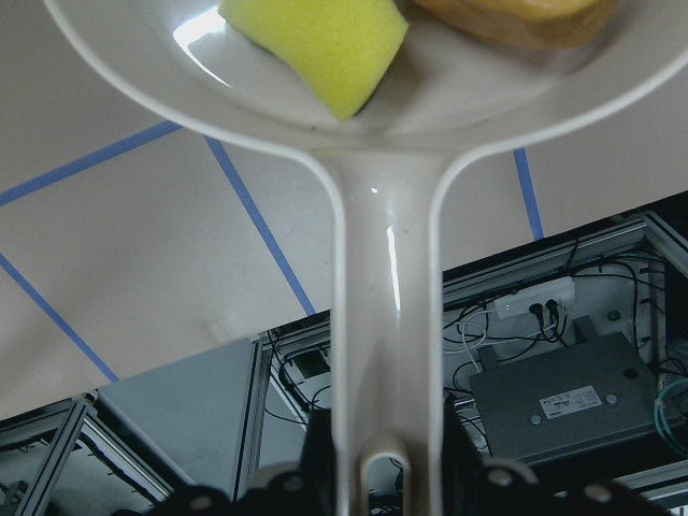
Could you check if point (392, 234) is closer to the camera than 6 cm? No
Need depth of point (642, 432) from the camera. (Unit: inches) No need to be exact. 43
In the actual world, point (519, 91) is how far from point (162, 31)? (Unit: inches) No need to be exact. 5
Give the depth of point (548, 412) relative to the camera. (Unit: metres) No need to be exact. 1.22
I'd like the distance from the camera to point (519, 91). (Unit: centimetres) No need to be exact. 19
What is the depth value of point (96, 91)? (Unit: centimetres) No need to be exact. 38
